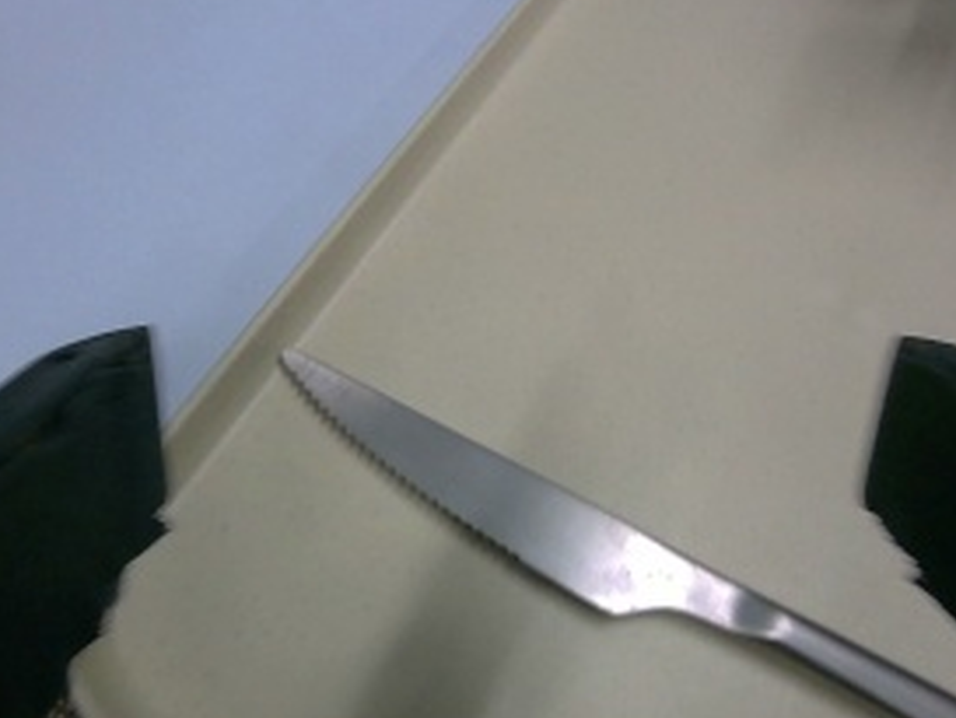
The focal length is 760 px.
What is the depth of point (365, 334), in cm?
19.3
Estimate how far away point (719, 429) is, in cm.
19.5
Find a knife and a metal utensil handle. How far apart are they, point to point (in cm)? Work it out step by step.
Knife: at (572, 541), depth: about 17.4 cm
Metal utensil handle: at (936, 705), depth: about 16.9 cm
Gap across the image: about 8.8 cm
Depth gap = 17.4 - 16.9 = 0.5 cm
Distance = sqrt(gap across the image^2 + depth gap^2) = sqrt(8.8^2 + 0.5^2) = 8.8 cm
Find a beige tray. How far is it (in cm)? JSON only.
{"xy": [796, 145], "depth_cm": 25.2}
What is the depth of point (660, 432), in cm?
19.2
